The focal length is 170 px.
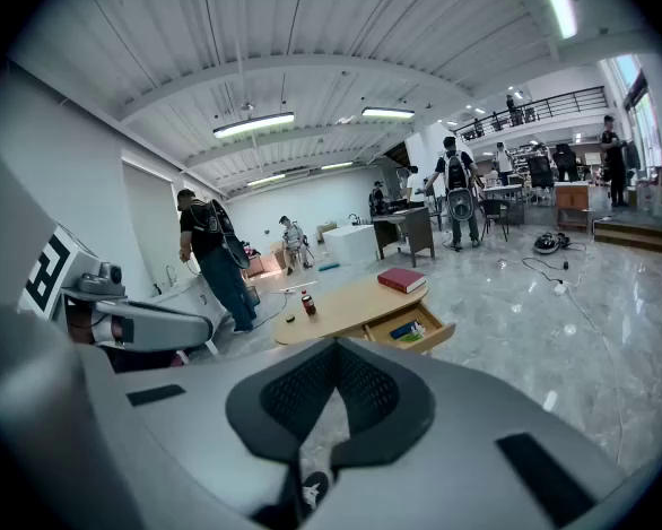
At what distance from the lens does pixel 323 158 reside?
4.824 metres

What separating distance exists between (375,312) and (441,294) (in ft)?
3.477

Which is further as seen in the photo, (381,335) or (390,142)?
(390,142)

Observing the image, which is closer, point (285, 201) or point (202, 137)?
point (202, 137)

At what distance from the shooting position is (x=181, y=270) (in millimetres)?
2127

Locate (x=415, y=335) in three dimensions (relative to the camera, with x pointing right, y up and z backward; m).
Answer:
(0.411, -0.351, -0.759)

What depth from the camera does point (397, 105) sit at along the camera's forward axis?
2573mm

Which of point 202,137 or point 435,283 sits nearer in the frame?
point 435,283

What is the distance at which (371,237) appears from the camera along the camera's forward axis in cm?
316.3

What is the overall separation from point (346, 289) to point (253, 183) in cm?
500.6

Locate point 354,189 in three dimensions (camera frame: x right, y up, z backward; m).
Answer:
(0.783, 2.608, -5.509)

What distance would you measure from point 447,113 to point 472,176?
7.900 feet

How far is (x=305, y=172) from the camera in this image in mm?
5028

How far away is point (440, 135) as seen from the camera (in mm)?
3425

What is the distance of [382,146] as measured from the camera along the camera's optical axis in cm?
479.4

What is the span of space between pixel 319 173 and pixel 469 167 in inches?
174.17

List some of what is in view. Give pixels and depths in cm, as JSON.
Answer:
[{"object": "drawer", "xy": [410, 333], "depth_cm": 77.7}]

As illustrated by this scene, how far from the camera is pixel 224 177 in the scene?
13.643 feet
